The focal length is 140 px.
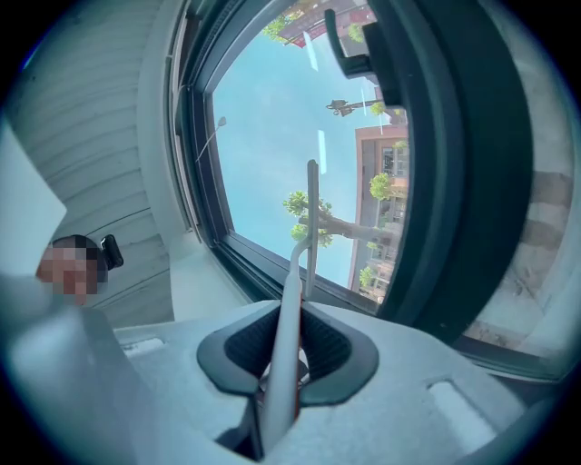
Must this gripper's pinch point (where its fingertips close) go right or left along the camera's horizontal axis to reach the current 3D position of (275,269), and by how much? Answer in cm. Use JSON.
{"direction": "left", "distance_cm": 3.8}

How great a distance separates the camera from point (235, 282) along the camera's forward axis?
0.45 meters

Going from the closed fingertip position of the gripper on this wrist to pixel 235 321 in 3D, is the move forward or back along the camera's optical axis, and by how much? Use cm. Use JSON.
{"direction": "back", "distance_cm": 4.5}

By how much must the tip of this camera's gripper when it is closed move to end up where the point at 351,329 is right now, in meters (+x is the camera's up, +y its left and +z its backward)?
(0.006, -0.037, 0.050)

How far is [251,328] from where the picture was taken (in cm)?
6.3

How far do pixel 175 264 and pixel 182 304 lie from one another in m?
0.34

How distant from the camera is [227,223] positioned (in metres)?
0.68

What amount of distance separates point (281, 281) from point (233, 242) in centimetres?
35.1

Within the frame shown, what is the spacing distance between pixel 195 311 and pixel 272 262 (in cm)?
28.8

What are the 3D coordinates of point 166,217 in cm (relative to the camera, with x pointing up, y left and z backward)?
(14.2, 112.9, -99.8)

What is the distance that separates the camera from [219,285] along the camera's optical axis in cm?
44.4

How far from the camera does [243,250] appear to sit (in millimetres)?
512

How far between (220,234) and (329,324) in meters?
0.68

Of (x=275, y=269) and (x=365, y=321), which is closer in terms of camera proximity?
(x=365, y=321)

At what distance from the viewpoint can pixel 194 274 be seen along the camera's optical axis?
0.50 meters

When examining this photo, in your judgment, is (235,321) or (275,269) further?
(275,269)

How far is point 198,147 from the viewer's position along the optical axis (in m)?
0.46

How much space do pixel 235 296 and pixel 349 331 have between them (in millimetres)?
426

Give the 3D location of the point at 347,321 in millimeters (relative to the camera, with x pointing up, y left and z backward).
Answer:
(-47, -30, -63)

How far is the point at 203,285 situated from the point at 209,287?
32 mm

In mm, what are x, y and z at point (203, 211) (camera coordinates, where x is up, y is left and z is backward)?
(101, 401, -570)

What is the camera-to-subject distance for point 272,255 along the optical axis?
46.6 centimetres

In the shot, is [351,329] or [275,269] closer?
[351,329]

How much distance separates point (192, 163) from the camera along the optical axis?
1.591 ft

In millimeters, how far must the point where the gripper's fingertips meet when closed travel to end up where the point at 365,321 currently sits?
66
